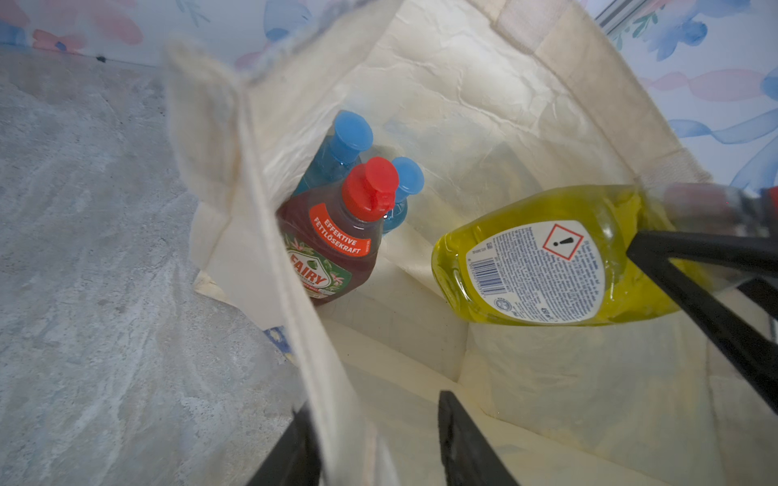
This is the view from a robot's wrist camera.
can u tell if the brown red-capped bottle at pixel [330, 220] is left or right of gripper
A. right B. left
Answer:
B
How far away is the shopping bag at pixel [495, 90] from the hand's fingertips?
A. 28 mm B. 54 mm C. 202 mm D. 104 mm
Answer:
C
Gripper aimed at the red cap at pixel [371, 183], within 30 mm?
A. No B. Yes
Answer:
A
Fingertips to the yellow-green dish soap bottle at pixel [536, 265], what's the distance?
A. 314 mm B. 135 mm C. 206 mm D. 88 mm
Answer:
B
How far does the arm still need to advance before the fingertips are even with the red cap at pixel [371, 183]?
A. 79 mm B. 137 mm
Answer:
A
